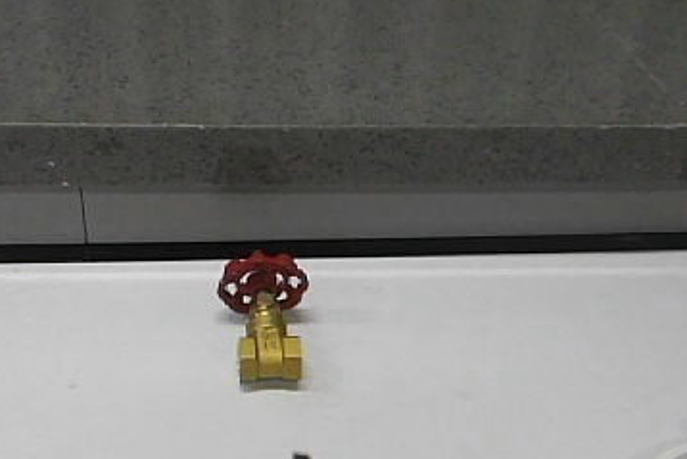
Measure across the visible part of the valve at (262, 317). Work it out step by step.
Actual size ≈ 7.1 cm
Edges: (262, 254), (262, 379)
Size in pixels = 379 - 254 = 125 px
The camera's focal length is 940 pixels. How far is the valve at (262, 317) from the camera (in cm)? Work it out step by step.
Distance from the camera = focal length * actual size / size in pixels = 940 * 7.1 / 125 = 53.4 cm
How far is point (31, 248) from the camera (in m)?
0.599
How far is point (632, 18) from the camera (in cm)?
69.0
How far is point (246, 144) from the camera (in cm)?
54.4
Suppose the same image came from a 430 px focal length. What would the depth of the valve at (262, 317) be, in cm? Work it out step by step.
Distance from the camera = focal length * actual size / size in pixels = 430 * 7.1 / 125 = 24.4 cm
